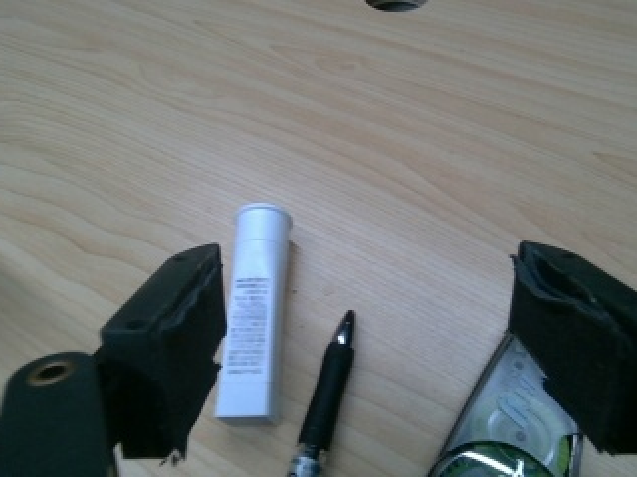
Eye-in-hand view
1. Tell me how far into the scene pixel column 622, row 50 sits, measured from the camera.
~27.5 cm
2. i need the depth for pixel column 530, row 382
~15.1 cm
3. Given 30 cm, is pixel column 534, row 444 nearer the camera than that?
Yes
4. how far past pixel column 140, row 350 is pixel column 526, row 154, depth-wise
~16.4 cm
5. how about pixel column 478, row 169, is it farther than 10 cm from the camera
Yes
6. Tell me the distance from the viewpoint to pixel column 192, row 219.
~22.4 cm
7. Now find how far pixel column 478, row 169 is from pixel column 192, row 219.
~15.2 cm
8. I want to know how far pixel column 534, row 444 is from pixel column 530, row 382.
~2.1 cm
